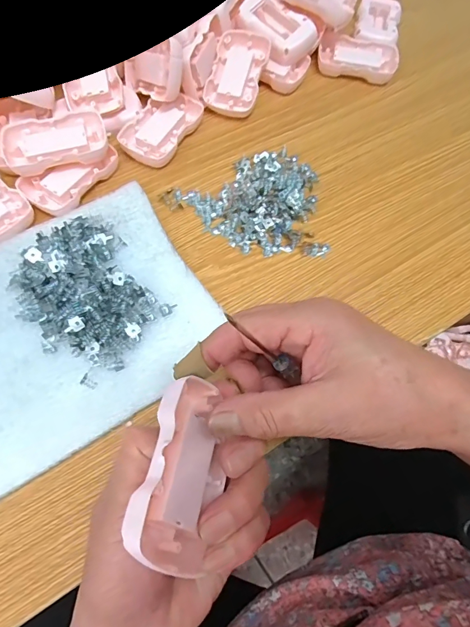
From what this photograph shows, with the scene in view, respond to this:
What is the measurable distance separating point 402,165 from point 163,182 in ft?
0.790

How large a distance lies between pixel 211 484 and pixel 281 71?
0.419m

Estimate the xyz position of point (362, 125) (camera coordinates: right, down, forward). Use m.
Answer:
(0.135, -0.199, 0.403)

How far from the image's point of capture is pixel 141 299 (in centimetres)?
29.8

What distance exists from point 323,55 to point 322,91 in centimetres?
5.0

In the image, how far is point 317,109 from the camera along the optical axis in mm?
409

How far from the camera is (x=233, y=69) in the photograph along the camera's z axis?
400mm

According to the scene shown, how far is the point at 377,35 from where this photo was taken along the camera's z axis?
0.448m

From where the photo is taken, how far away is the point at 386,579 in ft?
0.953

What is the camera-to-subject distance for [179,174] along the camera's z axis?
36.8 cm

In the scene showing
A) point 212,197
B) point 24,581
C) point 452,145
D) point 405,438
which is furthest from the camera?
point 452,145

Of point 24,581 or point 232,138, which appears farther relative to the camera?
point 232,138

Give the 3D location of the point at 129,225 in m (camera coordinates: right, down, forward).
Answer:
(-0.092, -0.077, 0.332)

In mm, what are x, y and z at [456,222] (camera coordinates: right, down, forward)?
(209, -86, 360)

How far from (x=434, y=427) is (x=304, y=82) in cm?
40.1

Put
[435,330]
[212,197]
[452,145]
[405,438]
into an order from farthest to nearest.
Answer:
[452,145], [212,197], [435,330], [405,438]

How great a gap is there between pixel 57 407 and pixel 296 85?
0.405m

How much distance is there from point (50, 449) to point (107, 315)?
0.099 meters

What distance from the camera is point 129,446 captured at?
0.627 ft

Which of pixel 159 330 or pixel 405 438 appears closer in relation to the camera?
pixel 405 438

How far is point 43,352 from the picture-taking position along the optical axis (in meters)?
0.286

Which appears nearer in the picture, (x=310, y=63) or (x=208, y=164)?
(x=208, y=164)

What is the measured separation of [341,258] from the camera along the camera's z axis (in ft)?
1.108
